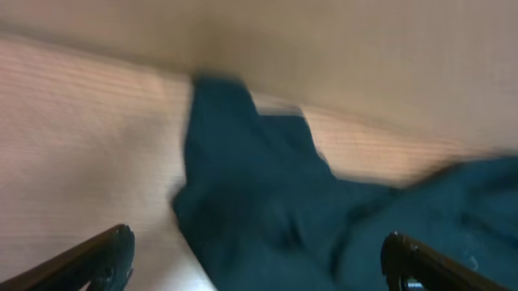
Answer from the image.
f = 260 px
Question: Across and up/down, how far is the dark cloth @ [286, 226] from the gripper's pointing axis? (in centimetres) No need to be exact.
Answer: right by 3 centimeters, down by 13 centimeters

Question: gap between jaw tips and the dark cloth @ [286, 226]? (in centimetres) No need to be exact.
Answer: 19 centimeters

